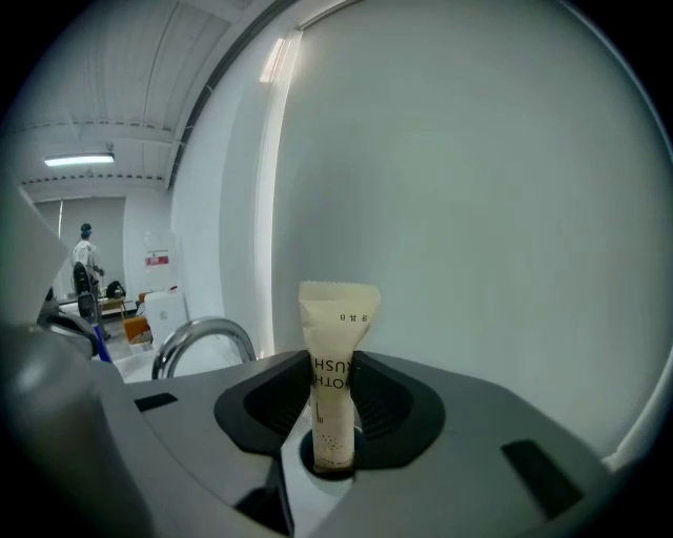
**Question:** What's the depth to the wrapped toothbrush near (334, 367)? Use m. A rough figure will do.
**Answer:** 0.09 meters.

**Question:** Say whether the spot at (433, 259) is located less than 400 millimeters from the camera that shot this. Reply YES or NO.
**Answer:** YES.

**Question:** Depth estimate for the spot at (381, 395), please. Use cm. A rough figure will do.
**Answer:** 7 centimeters.

